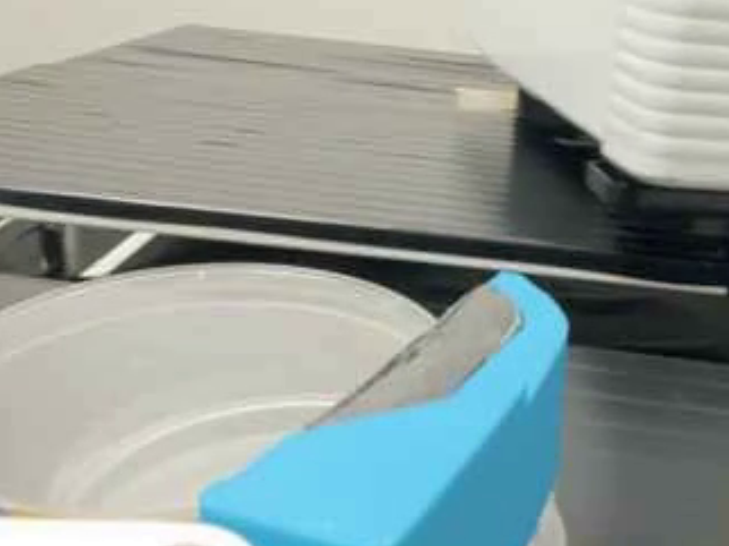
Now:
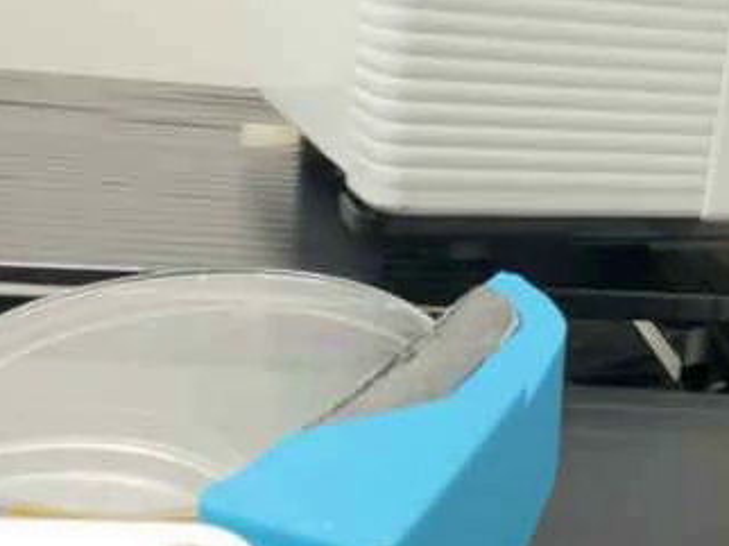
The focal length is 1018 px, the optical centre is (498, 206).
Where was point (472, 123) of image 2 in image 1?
out of view
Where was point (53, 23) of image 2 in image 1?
out of view
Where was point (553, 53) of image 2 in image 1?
out of view
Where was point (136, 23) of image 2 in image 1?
out of view
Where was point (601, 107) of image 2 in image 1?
out of view
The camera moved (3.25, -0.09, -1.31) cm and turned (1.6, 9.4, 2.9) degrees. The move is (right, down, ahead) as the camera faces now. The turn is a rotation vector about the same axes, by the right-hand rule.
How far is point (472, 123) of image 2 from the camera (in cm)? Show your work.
Match in image 1: out of view, so can't triangulate
Depth by eye ≈ 34.1 cm
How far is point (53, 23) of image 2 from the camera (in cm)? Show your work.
Match in image 1: out of view, so can't triangulate
Depth by eye ≈ 107.4 cm
